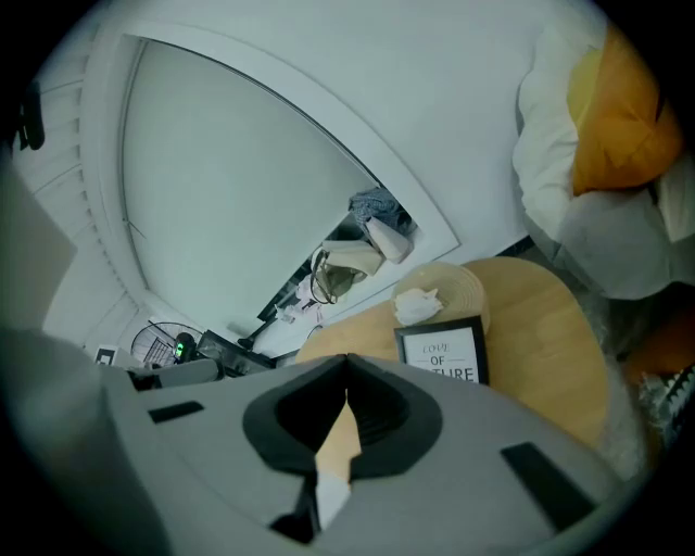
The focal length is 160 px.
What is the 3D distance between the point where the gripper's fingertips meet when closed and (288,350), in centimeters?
191.2

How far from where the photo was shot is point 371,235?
2.128 feet

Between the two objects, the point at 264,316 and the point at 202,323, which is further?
the point at 202,323

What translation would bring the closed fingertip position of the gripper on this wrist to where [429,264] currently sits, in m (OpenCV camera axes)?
(0.193, -0.078, 0.240)

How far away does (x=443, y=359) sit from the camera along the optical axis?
22.0 centimetres

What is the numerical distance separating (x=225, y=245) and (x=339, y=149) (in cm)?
99.6

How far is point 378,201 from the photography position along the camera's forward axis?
602mm

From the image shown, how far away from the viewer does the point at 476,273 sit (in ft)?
1.057

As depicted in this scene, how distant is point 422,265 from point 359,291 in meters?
0.515

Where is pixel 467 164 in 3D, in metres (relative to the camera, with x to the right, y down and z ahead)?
(0.389, -0.360, 0.398)

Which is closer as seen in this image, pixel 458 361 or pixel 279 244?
pixel 458 361

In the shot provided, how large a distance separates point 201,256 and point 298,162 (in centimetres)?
113.3

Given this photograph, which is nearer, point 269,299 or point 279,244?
point 279,244

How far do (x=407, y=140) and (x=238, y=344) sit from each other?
275.9 cm

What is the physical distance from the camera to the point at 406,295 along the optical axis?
11.60 inches

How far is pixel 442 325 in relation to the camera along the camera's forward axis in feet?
0.749

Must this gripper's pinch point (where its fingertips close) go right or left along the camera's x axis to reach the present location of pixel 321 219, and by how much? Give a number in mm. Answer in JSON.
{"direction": "left", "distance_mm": 133}

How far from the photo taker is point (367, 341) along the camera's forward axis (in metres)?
0.478

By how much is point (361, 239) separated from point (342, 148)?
22.93 inches

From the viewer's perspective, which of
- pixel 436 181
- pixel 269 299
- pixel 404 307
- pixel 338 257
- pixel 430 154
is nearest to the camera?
pixel 404 307

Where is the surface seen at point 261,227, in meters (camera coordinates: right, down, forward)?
(-0.526, -0.296, 0.917)

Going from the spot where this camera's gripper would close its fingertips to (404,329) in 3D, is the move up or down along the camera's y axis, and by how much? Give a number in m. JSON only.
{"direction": "down", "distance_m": 0.045}

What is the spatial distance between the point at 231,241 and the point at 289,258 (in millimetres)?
434

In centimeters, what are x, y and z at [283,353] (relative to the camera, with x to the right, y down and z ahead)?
(-76.9, 95.2, 182.2)

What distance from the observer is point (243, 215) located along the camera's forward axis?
86.1cm

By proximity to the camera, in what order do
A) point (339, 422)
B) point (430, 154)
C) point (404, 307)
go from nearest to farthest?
point (404, 307)
point (339, 422)
point (430, 154)

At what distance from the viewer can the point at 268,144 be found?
61.5 cm
